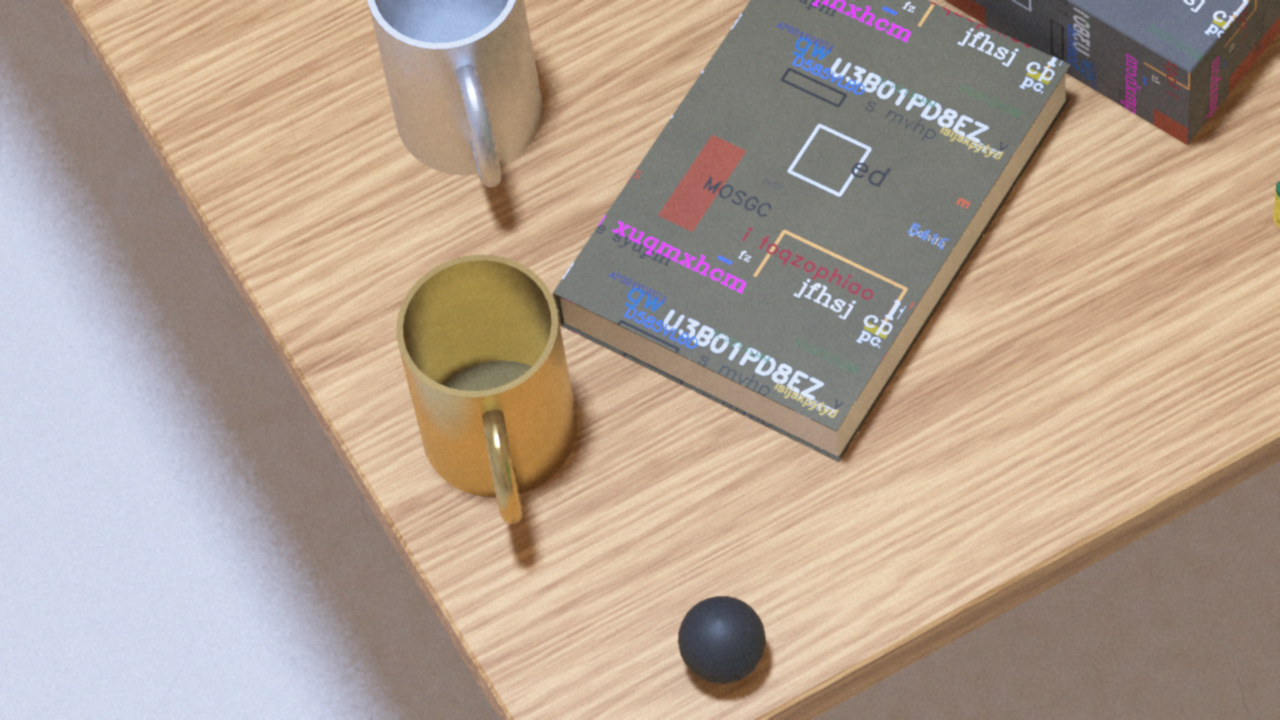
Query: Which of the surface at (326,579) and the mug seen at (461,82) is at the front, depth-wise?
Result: The mug seen at (461,82) is in front.
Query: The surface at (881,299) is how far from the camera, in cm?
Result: Close to 227 centimetres.
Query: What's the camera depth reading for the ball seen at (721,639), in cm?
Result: 218 centimetres.
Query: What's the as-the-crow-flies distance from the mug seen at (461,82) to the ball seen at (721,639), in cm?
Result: ~29 centimetres
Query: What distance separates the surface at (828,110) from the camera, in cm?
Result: Approximately 232 centimetres.
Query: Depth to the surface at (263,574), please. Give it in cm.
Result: Somewhere near 298 centimetres.
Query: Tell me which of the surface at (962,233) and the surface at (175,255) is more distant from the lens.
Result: The surface at (175,255) is further away.
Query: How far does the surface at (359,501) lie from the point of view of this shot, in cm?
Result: About 300 centimetres from the camera.
